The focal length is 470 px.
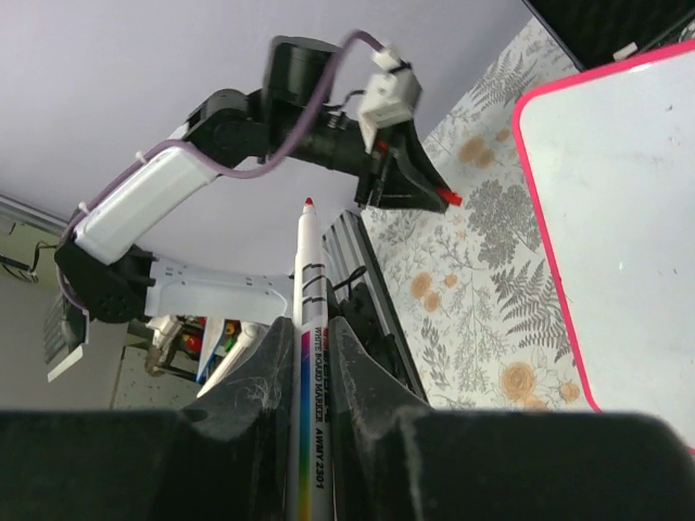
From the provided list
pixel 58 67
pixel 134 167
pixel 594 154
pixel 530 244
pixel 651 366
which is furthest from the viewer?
pixel 58 67

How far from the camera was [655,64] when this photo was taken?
0.900 ft

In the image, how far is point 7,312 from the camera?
2.224 meters

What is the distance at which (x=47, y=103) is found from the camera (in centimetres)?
71.0

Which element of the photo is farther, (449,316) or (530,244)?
(449,316)

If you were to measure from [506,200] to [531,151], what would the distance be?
0.962ft

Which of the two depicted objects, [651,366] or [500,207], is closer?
[651,366]

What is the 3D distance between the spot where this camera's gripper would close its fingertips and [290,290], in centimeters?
50.2

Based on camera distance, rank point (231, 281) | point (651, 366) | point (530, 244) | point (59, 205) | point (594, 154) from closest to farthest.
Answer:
1. point (594, 154)
2. point (651, 366)
3. point (530, 244)
4. point (231, 281)
5. point (59, 205)

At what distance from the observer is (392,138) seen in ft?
1.495

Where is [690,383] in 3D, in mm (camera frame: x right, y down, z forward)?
(230, 83, 330)

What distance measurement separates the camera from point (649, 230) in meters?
0.308

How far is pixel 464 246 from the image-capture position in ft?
2.133

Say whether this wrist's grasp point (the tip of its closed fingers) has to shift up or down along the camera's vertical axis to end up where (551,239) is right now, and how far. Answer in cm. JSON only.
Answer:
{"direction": "up", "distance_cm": 3.6}

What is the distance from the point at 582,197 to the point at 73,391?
8.150ft

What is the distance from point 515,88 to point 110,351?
2418 mm

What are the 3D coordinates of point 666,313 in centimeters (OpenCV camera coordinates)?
(20.8, 3.5, 32.1)

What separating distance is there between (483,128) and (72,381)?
2.306 meters

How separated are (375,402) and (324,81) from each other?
432 millimetres

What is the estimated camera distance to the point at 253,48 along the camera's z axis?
0.724 metres

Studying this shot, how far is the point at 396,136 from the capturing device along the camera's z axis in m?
0.458

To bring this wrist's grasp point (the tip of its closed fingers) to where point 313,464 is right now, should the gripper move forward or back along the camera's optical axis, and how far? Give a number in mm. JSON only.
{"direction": "back", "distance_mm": 53}

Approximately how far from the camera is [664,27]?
1.578ft

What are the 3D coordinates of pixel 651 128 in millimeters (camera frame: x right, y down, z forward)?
(177, -77, 287)

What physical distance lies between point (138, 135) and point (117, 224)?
33.4 cm

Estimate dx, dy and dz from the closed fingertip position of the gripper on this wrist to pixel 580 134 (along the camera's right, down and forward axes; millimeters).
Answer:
(161, -101, 164)

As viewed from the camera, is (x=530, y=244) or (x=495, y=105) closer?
(x=530, y=244)
